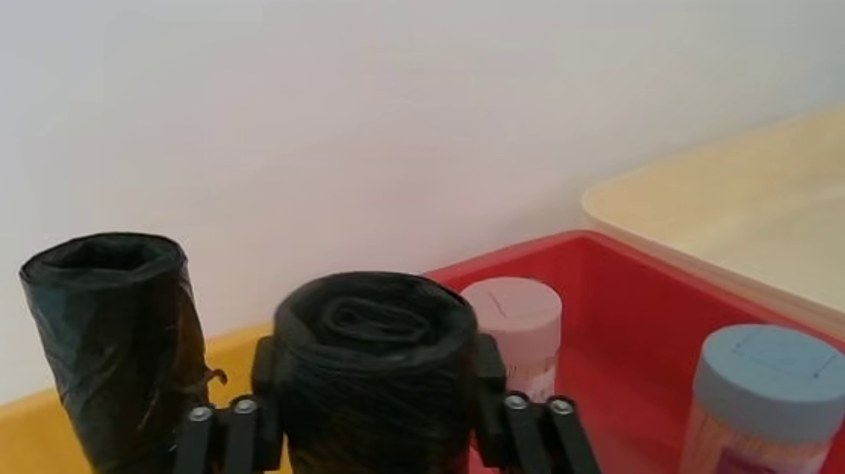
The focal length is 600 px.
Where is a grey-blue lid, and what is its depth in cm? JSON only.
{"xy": [770, 380], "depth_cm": 22.8}
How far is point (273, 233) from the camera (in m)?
0.39
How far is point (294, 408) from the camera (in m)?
0.16
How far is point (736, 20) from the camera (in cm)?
46.9
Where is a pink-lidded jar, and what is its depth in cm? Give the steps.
Pixel: (517, 309)
Edges: (501, 277), (555, 384)
Span in the image = √((555 - 501)² + (384 - 277)²) = 120 px
Actual span ≈ 6.2 cm
Distance from the camera = focal length × actual span / span in the image = 600 × 6.2 / 120 = 31.0 cm
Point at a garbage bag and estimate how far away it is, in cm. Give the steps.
Pixel: (376, 347)
Edges: (274, 386), (474, 373)
Span in the image = √((474 - 274)² + (386 - 373)²) = 200 px
Actual span ≈ 5.2 cm
Distance from the camera = focal length × actual span / span in the image = 600 × 5.2 / 200 = 15.6 cm
